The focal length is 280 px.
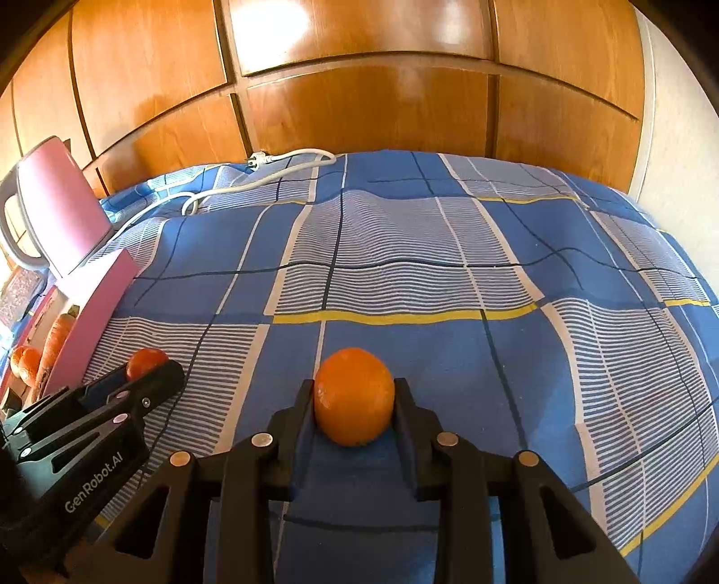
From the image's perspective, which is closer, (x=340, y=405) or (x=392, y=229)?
(x=340, y=405)

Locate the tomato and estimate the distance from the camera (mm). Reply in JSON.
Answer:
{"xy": [145, 362], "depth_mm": 122}

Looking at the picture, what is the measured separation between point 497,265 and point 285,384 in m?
0.154

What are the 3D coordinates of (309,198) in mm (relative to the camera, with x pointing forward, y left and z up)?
(264, 44, 118)

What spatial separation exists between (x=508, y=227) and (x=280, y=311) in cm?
19.5

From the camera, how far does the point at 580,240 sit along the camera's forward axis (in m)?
0.176

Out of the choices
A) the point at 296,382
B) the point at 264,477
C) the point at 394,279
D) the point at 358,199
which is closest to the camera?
the point at 264,477

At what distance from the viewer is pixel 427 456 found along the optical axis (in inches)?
2.81

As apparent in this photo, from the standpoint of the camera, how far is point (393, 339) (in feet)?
0.463

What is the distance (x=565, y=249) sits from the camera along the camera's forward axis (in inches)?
6.58

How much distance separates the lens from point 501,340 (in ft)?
0.429

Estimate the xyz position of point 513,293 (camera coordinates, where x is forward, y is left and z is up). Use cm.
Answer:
(15.2, -10.0, 1.3)

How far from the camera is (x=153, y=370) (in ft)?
0.375

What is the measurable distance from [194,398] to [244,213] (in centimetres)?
19.4

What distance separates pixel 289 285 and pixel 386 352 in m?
0.083

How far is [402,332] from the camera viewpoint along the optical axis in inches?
5.68

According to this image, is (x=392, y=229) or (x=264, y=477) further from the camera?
(x=392, y=229)

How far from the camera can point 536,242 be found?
0.181m

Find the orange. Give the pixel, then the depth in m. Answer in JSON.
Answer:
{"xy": [354, 395], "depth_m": 0.096}
